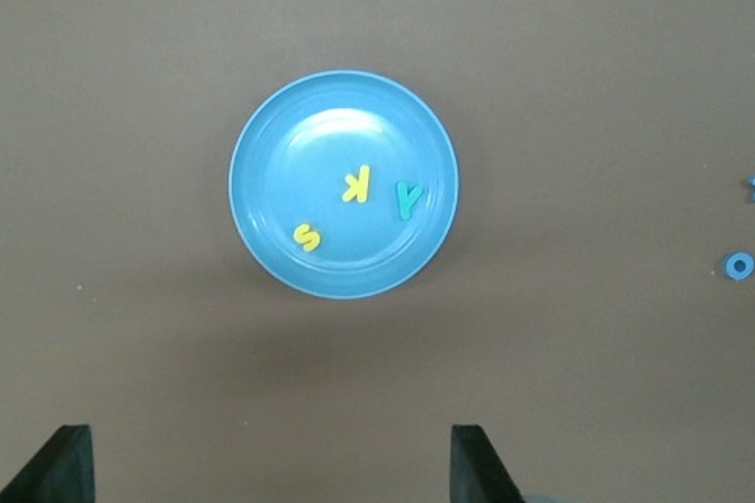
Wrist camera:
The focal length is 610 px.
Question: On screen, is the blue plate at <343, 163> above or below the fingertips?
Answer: The blue plate at <343, 163> appears above the fingertips in the image.

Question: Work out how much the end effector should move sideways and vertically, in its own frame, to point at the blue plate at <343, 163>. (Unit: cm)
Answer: It's 3.8 cm right and 6.9 cm up in the gripper's frame.

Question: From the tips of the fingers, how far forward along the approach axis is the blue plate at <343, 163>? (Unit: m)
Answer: Estimated 0.380 m.

